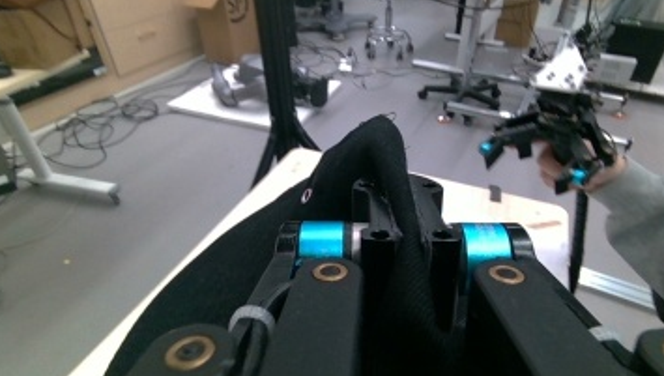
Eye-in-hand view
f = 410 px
The spot at pixel x=375, y=73 is how far from the camera?

2.89 m.

What depth would a depth sensor at the camera report for the spot at pixel x=621, y=77?

2.45 m.

hey which is further back, the spot at pixel x=88, y=148 or the spot at pixel x=552, y=266

The spot at pixel x=88, y=148.

In this picture, how far from the camera is the spot at pixel x=539, y=130?

0.48 m.

I'd like to know the distance between the spot at pixel x=552, y=266 and the spot at pixel x=328, y=0.

3.67 m.

What distance separates the spot at pixel x=328, y=0 from the camera?

3.77 m.

